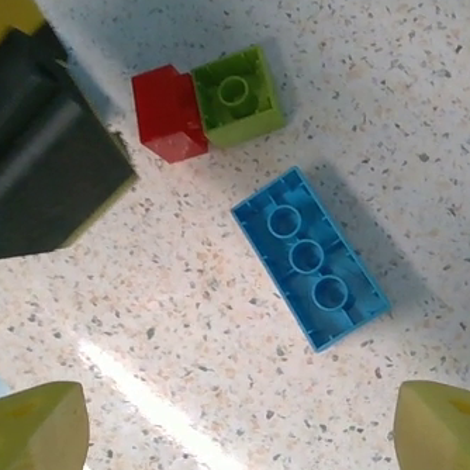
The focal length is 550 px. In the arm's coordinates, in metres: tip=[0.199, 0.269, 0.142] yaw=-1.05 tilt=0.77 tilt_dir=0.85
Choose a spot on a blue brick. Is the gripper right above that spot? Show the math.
Blue brick: pixel (311, 258)
Where the gripper would land: (339, 375)
Offset right in the picture: about -0.005 m
Offset up in the picture: about 0.043 m
Picture right, in the arm's axes = (cos(yaw), sin(yaw)) = (cos(-1.05), sin(-1.05)) = (0.498, -0.867)
Picture up, in the arm's axes = (-sin(yaw), cos(yaw)) = (0.867, 0.498)
Move = offset right * picture right + offset up * picture up = -0.005 * (0.498, -0.867) + 0.043 * (0.867, 0.498) = (0.035, 0.026) m
New position = tip + move = (0.199, 0.269) + (0.035, 0.026) = (0.234, 0.295) m
Length of the move = sqrt(0.035^2 + 0.026^2) = 0.044 m
Lined up (within 0.02 m)? 0.044 >= 0.02, so no
